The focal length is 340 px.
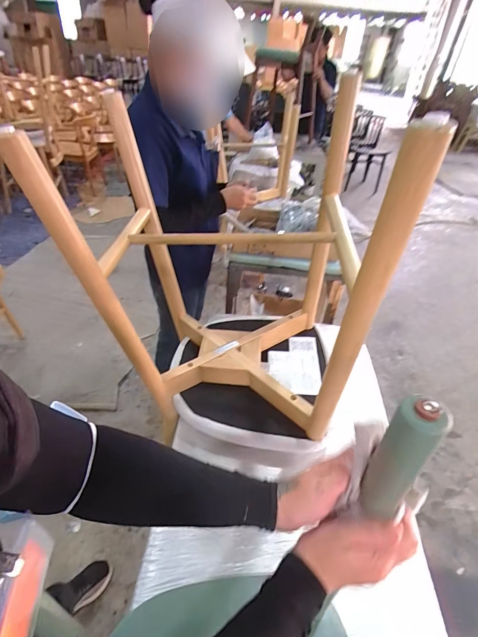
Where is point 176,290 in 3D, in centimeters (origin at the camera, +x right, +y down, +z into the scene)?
(-17.2, -7.6, 92.8)

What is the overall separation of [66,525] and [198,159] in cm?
135.9

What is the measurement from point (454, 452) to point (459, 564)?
478mm

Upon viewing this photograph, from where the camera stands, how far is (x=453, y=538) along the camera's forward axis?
1296mm

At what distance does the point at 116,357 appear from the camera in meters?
1.871

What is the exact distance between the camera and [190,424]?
77.1 cm

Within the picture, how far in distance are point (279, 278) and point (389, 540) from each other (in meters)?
2.350

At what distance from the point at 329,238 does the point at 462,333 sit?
205.5cm

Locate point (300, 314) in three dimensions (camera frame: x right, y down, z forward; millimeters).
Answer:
(166, -10, 940)

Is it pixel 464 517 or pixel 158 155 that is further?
pixel 464 517

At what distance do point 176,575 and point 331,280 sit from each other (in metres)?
0.912

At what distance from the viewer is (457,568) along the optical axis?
1.216m

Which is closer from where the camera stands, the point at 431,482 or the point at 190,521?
the point at 190,521

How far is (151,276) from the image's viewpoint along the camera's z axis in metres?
1.174

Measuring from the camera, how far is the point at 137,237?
0.662 metres

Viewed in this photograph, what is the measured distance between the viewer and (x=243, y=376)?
0.815 metres

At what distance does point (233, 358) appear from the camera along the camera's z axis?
0.822 metres

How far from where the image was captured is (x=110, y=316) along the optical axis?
621mm

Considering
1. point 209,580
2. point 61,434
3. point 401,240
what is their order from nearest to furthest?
point 61,434 → point 401,240 → point 209,580

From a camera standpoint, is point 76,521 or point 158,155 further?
point 76,521

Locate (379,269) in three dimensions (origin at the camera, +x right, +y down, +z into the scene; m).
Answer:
(0.172, -0.060, 0.426)

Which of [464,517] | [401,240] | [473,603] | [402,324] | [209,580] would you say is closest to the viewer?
[401,240]

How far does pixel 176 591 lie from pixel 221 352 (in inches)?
18.69
